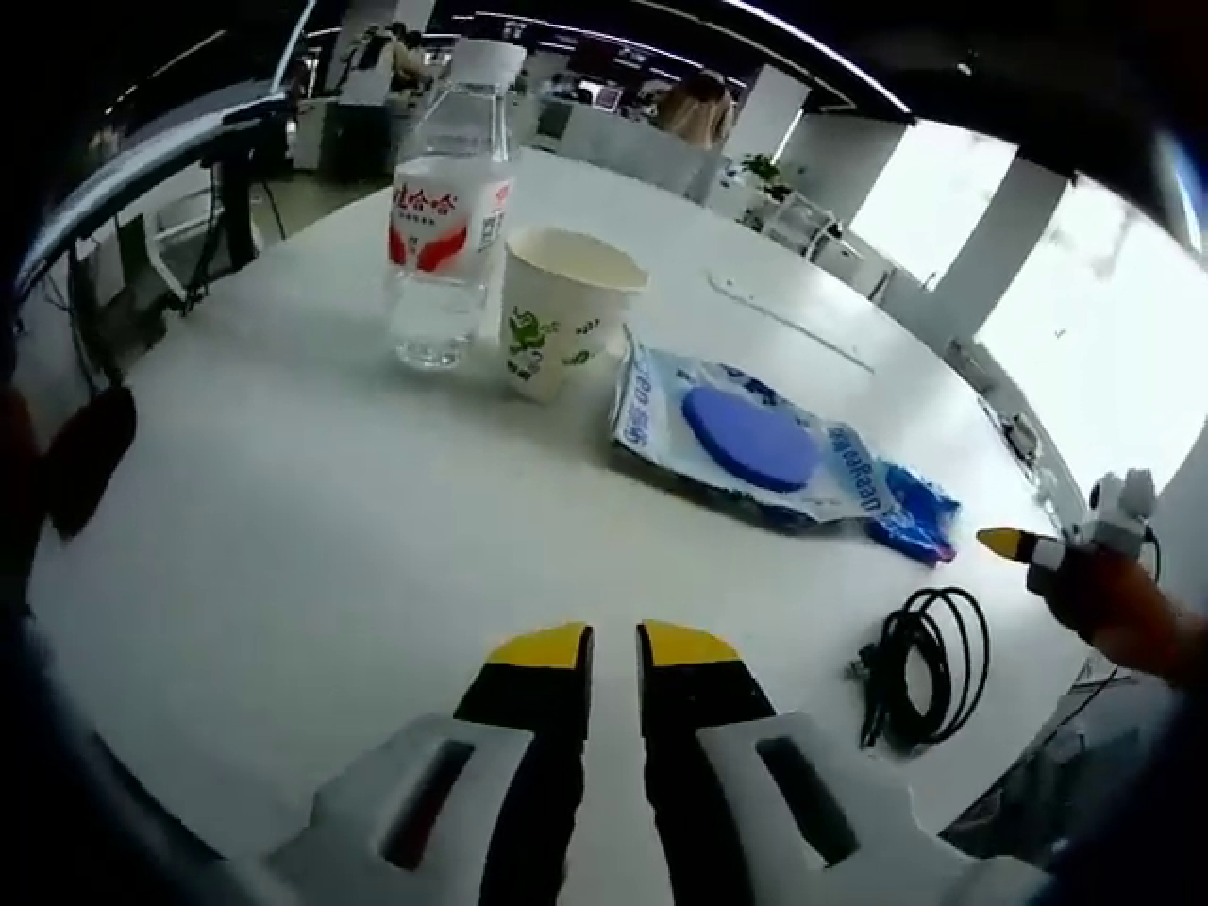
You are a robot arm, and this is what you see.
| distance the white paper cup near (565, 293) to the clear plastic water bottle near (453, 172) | 7.5 cm |
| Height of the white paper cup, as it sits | 8.1 cm |
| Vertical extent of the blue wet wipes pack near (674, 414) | 3.1 cm |
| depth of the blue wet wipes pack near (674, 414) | 24.4 cm |
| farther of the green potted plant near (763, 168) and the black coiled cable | the green potted plant |
